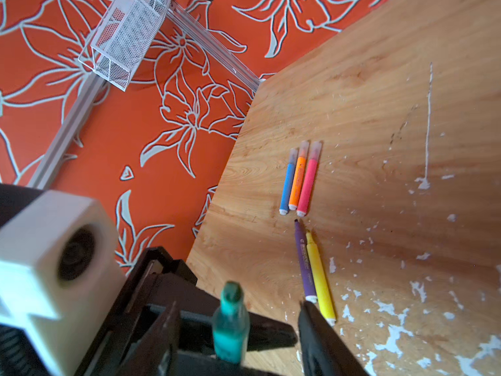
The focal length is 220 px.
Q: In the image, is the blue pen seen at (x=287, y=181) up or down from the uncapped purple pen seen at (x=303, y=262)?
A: up
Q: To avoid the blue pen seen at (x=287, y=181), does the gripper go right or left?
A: left
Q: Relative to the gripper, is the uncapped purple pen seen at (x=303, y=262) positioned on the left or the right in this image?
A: right
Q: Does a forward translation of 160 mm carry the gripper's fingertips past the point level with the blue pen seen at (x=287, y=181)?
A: no
